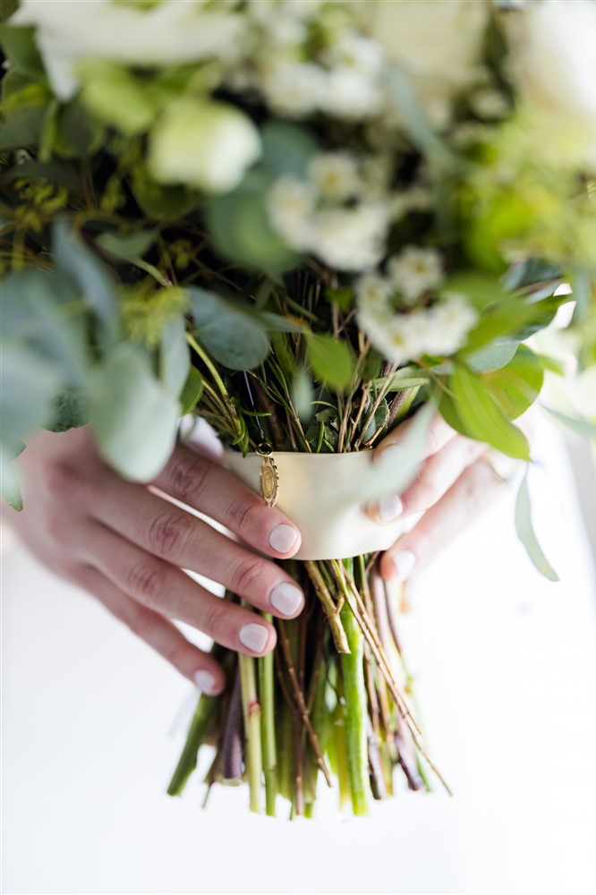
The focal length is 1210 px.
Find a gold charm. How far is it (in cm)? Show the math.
Position in the image: (268, 476)
Opposite edges: (265, 445), (271, 506)
Apparent size = sqrt((271 - 265)^2 + (506 - 445)^2) = 61 px
Actual size ≈ 2.2 cm
Distance from the camera = focal length * actual size / apparent size = 1210 * 2.2 / 61 = 43.6 cm
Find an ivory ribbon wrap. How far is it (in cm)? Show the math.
Position in the image: (322, 500)
Opposite edges: (227, 450), (390, 545)
Apparent size = sqrt((390 - 227)^2 + (545 - 450)^2) = 189 px
Actual size ≈ 6.6 cm
Distance from the camera = focal length * actual size / apparent size = 1210 * 6.6 / 189 = 42.3 cm
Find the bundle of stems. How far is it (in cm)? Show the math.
Position in the image: (338, 619)
Opposite edges: (302, 279), (311, 812)
Apparent size = sqrt((311 - 302)^2 + (812 - 279)^2) = 533 px
Actual size ≈ 20.1 cm
Distance from the camera = focal length * actual size / apparent size = 1210 * 20.1 / 533 = 45.6 cm
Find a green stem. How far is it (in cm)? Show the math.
Position in the image: (355, 715)
Opposite edges: (346, 604), (361, 814)
Apparent size = sqrt((361 - 346)^2 + (814 - 604)^2) = 211 px
Actual size ≈ 7.7 cm
Distance from the camera = focal length * actual size / apparent size = 1210 * 7.7 / 211 = 44.2 cm
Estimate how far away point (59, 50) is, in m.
0.313
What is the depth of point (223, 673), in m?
0.486
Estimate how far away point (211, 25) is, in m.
0.300
